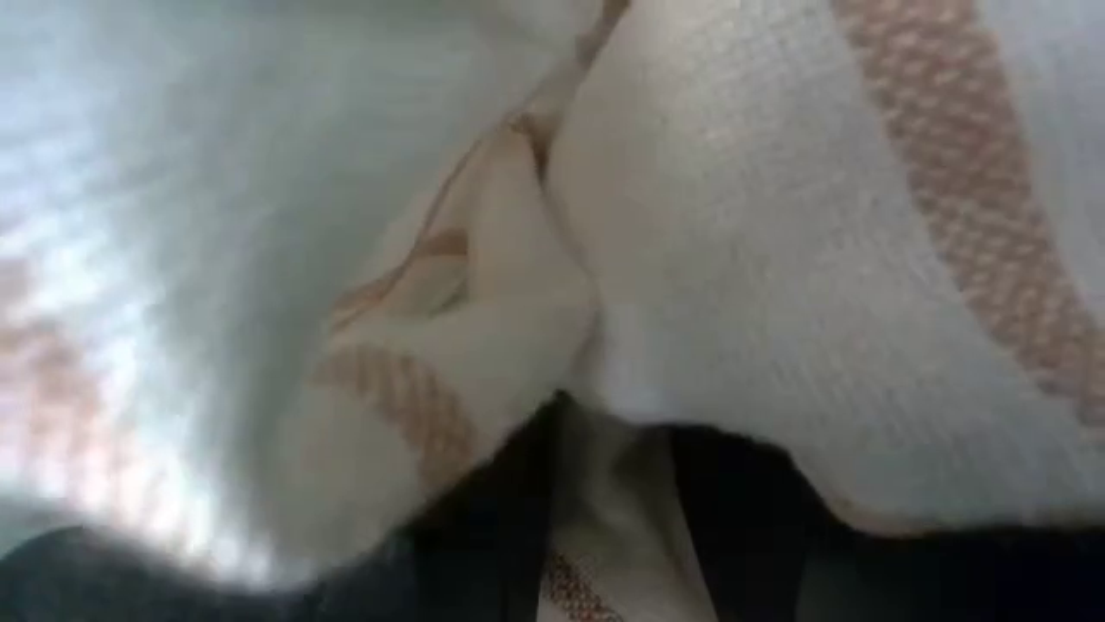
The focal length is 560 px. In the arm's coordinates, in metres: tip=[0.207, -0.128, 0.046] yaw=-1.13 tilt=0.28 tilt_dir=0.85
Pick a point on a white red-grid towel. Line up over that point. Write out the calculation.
White red-grid towel: pixel (603, 501)
Where the gripper would land: (609, 414)
Error right in the picture ≈ -0.001 m
Error up in the picture ≈ -0.011 m
Picture right, in the arm's axes = (cos(yaw), sin(yaw)) = (cos(-1.13), sin(-1.13)) = (0.427, -0.904)
Picture up, in the arm's axes = (-sin(yaw), cos(yaw)) = (0.904, 0.427)
Move = error right * picture right + error up * picture up = -0.001 * (0.427, -0.904) + (-0.011) * (0.904, 0.427) = (-0.010, -0.004) m
Target = tip + move = (0.207, -0.128) + (-0.010, -0.004) = (0.197, -0.132) m
Distance to move = sqrt((-0.010)^2 + (-0.004)^2) = 0.011 m
Lined up before moving (within 0.02 m)? 0.011 < 0.02, so yes
